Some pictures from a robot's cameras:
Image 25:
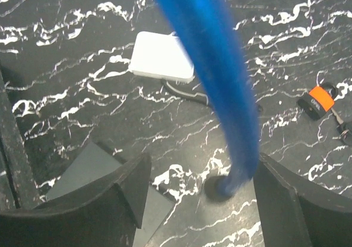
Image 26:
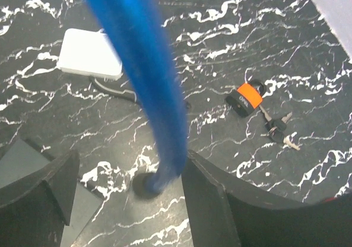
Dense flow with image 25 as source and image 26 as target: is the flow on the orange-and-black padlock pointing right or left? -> left
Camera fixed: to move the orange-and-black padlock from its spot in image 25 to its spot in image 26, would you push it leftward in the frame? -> yes
